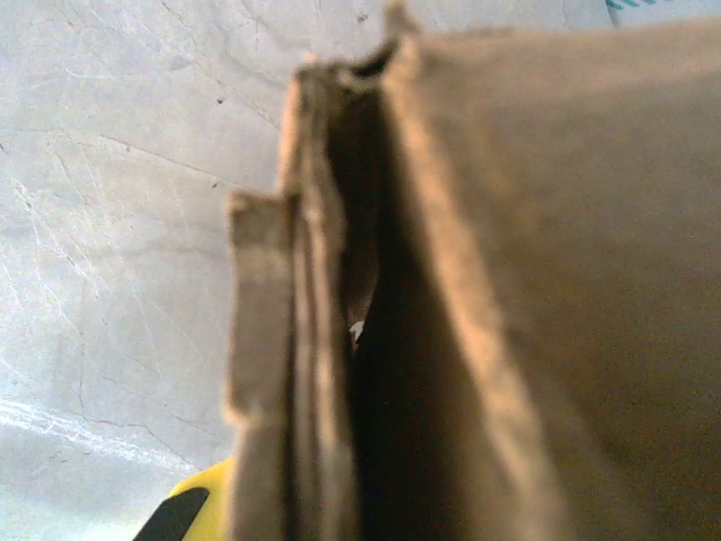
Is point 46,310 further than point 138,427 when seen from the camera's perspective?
No

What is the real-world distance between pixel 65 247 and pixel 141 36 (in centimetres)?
11.0

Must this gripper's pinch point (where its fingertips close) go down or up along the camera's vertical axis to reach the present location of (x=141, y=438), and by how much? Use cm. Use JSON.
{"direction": "down", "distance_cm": 7.1}

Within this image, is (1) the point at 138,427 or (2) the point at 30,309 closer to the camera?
(2) the point at 30,309

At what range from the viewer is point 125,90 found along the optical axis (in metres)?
0.21

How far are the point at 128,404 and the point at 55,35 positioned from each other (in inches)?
7.81

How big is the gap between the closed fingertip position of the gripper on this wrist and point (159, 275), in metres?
0.20

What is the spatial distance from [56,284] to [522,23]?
0.35 m

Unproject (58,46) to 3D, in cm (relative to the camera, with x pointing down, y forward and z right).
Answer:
(-10.1, 19.5, -13.2)

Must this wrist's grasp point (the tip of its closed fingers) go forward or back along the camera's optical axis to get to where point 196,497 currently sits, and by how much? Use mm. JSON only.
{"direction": "back", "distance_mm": 31}

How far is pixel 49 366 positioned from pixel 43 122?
0.416ft

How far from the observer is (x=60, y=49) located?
196 millimetres

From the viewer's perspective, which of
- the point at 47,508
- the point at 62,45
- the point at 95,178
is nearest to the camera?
the point at 62,45

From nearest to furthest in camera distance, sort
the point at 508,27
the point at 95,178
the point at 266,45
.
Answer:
the point at 95,178 < the point at 266,45 < the point at 508,27

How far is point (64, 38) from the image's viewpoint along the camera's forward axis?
0.20 meters

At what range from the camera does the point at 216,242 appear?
0.26 metres

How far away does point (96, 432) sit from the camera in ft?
0.86

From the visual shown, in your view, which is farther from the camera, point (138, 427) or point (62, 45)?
point (138, 427)

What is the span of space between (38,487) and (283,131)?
25.1cm

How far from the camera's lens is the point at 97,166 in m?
0.22

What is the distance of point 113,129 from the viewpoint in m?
0.22

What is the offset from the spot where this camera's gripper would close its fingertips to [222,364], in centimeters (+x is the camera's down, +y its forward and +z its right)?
(2.6, 19.8, -8.7)

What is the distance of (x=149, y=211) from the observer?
0.24 metres

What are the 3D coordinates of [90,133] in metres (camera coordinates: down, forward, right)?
(-0.067, 0.212, -0.128)

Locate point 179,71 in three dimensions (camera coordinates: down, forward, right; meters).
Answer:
(-0.102, 0.223, -0.089)

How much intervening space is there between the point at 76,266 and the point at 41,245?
0.73 inches

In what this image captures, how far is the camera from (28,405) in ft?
0.78
